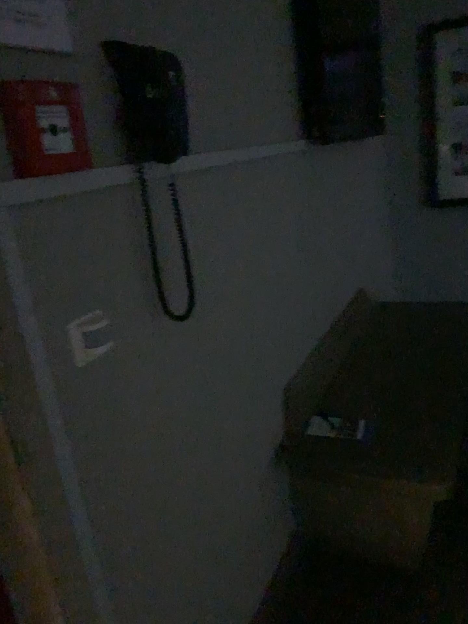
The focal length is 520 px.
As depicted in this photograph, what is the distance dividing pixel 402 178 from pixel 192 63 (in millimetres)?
2604

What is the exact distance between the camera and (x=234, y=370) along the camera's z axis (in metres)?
1.54

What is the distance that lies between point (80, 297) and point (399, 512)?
4.51ft

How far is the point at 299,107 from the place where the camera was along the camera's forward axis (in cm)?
205

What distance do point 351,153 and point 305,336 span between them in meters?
1.38

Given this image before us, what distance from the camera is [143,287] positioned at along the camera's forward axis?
107cm

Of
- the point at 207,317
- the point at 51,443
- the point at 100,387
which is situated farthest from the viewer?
the point at 207,317

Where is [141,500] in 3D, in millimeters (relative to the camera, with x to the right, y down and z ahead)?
(-194, 412, 1095)

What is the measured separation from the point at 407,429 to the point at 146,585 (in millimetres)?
996

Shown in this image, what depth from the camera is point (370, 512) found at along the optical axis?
1.75 metres

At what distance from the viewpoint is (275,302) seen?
1852 mm

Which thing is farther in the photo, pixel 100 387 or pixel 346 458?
pixel 346 458

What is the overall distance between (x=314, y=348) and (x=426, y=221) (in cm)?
179

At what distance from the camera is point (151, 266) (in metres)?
1.08

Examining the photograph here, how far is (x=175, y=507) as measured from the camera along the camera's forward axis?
1.21 m

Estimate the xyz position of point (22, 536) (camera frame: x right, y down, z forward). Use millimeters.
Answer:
(-320, 351, 785)

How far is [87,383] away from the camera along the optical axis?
0.93m

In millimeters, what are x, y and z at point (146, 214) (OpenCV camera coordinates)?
(-171, -179, 1022)

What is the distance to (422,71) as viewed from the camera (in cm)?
329

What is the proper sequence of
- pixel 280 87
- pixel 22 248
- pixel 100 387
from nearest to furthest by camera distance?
pixel 22 248 < pixel 100 387 < pixel 280 87

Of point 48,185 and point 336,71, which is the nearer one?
point 48,185

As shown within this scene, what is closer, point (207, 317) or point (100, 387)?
point (100, 387)

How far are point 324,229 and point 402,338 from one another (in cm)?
64
